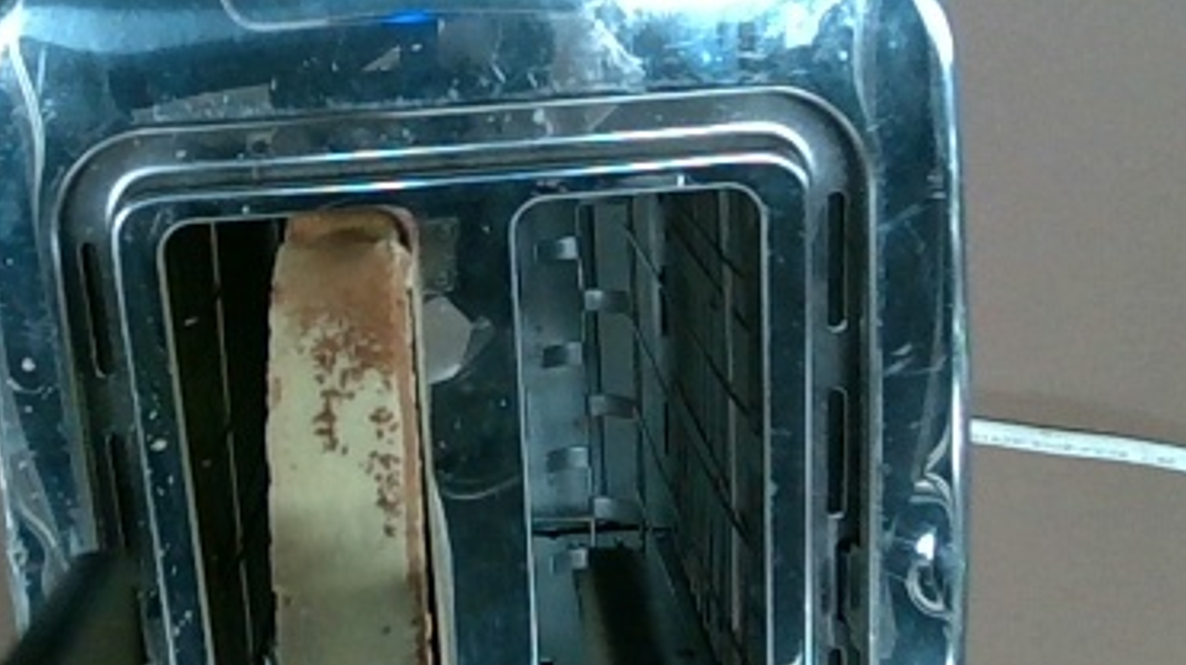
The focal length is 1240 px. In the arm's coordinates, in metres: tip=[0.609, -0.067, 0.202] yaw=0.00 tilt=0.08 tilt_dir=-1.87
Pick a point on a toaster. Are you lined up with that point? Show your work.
Toaster: at (624, 39)
Where the gripper would land: (354, 605)
Offset right in the picture: about 0.038 m
Offset up in the picture: about 0.072 m
Picture right, in the arm's axes = (cos(yaw), sin(yaw)) = (cos(0.00), sin(0.00)) = (1.000, 0.000)
Picture up, in the arm's axes = (-sin(yaw), cos(yaw)) = (0.000, 1.000)
Move = offset right * picture right + offset up * picture up = 0.038 * (1.000, 0.000) + 0.072 * (0.000, 1.000) = (0.038, 0.072) m
Target = tip + move = (0.609, -0.067) + (0.038, 0.072) = (0.647, 0.005) m
Distance to move = sqrt(0.038^2 + 0.072^2) = 0.081 m
Lined up (within 0.02 m)? 0.081 >= 0.02, so no
